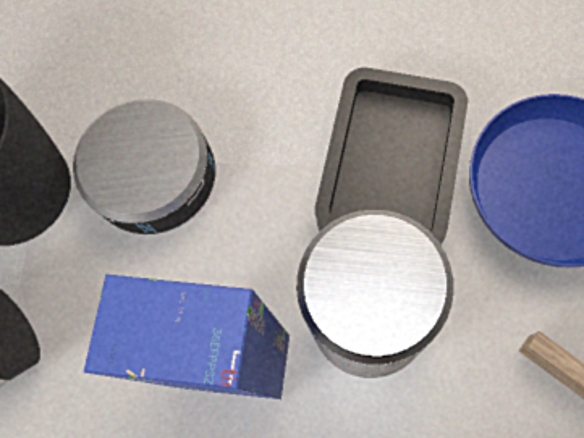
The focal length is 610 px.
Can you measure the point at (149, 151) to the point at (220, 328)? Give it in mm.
186
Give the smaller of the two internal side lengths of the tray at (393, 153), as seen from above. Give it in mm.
66
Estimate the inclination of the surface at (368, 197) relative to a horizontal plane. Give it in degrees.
0
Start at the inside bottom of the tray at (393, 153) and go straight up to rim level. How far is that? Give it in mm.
16
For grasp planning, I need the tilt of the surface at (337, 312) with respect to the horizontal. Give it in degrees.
0
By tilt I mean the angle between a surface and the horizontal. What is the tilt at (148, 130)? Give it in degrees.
0
